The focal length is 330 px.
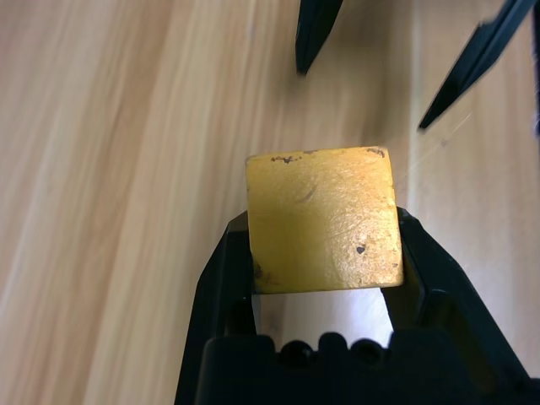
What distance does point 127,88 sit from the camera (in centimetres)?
28.8

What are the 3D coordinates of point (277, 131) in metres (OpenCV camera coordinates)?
(0.006, -0.058, 0.266)

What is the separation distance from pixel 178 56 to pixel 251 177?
0.234 m

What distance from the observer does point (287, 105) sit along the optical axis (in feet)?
0.885

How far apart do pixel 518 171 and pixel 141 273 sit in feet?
0.939

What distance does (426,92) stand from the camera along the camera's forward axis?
25.9cm

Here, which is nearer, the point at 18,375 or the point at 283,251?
the point at 283,251

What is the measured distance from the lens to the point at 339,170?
0.101 meters

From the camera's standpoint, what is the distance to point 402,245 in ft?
0.318

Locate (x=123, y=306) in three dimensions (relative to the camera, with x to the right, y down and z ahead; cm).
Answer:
(-10.8, 7.6, 24.7)

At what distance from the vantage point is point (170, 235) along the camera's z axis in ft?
0.837

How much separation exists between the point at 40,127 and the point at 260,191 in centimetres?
27.7

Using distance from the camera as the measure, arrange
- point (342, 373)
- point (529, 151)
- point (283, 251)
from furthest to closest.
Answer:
point (529, 151)
point (283, 251)
point (342, 373)

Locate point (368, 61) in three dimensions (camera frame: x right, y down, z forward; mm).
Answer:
(80, -117, 270)

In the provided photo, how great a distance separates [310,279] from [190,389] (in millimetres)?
43

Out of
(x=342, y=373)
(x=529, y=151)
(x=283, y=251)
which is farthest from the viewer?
(x=529, y=151)

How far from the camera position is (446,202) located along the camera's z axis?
9.42 inches

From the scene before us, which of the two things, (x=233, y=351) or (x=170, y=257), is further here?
(x=170, y=257)

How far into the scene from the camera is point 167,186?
10.41 inches

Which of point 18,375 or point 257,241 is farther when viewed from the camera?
point 18,375

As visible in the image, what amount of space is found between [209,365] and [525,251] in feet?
0.813

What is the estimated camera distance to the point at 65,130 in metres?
0.285

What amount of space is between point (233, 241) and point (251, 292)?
0.022 meters
